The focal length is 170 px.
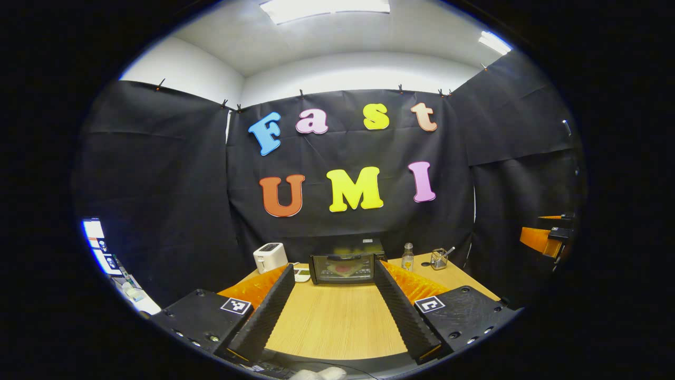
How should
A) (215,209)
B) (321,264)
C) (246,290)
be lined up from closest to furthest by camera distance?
(246,290)
(321,264)
(215,209)

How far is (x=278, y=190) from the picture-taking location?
102.0 cm

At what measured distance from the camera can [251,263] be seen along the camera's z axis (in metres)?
0.991

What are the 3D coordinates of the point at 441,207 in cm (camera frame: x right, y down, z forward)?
(68.0, 9.8, 93.7)

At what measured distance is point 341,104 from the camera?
41.09 inches

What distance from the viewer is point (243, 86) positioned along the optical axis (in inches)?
45.25

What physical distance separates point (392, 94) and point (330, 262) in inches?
52.75

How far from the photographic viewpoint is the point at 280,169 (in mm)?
1031

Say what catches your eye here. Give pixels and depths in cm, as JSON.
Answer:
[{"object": "oven", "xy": [345, 268], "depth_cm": 63.1}, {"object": "counter", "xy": [337, 321], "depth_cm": 39.0}]

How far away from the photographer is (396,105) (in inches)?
40.65

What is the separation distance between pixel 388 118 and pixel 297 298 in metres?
1.288

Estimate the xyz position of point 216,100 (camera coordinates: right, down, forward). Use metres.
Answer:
(-0.978, -0.871, 0.906)

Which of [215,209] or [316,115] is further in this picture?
[316,115]

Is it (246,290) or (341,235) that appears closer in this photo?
(246,290)

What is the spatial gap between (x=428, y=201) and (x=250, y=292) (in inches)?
42.58

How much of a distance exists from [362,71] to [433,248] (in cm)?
166.8

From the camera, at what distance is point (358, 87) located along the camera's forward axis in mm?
1071

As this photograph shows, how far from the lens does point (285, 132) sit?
1.043m
